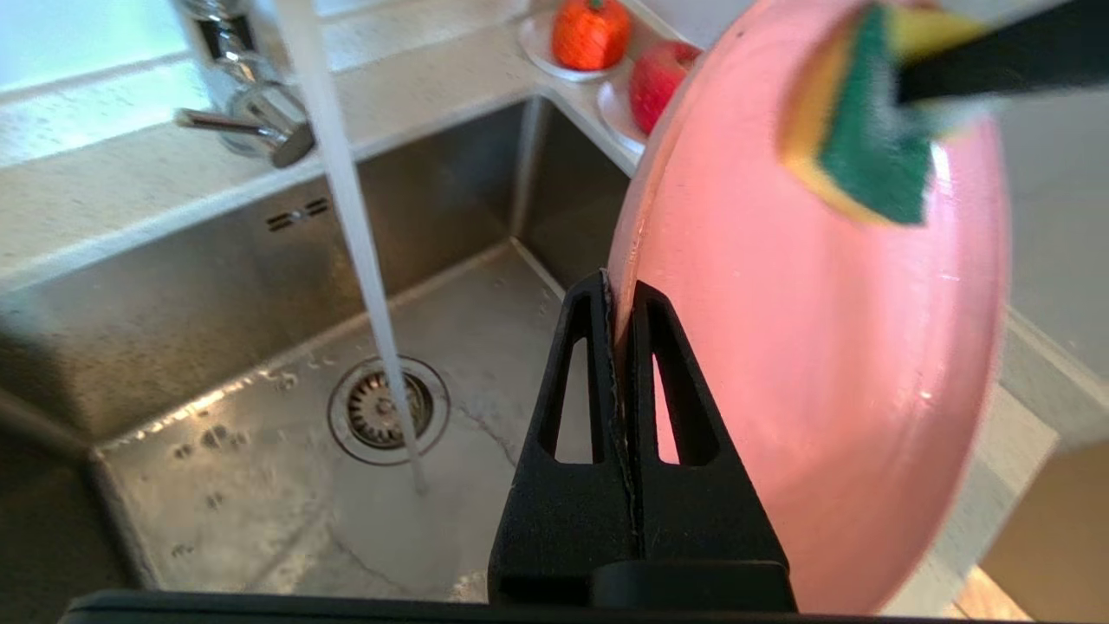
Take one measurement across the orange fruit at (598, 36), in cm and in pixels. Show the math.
Actual size ≈ 7.7 cm
Opposite edges: (550, 36), (630, 36)
Apparent size = 630 − 550 = 80 px
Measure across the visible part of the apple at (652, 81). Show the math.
Actual size ≈ 7.9 cm
Opposite edges: (631, 115), (678, 42)
Apparent size = √((678 − 631)² + (115 − 42)²) = 87 px
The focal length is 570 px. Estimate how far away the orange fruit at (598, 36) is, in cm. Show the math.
Distance = focal length × actual size ÷ apparent size = 570 × 7.7 ÷ 80 = 54.9 cm
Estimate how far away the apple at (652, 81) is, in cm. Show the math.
Distance = focal length × actual size ÷ apparent size = 570 × 7.9 ÷ 87 = 51.8 cm
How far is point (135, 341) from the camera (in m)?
0.440
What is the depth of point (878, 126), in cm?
18.0
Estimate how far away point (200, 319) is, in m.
0.465
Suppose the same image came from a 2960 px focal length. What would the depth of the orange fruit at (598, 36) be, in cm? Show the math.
Distance = focal length × actual size ÷ apparent size = 2960 × 7.7 ÷ 80 = 284.9 cm
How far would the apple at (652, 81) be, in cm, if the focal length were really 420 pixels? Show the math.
Distance = focal length × actual size ÷ apparent size = 420 × 7.9 ÷ 87 = 38.1 cm
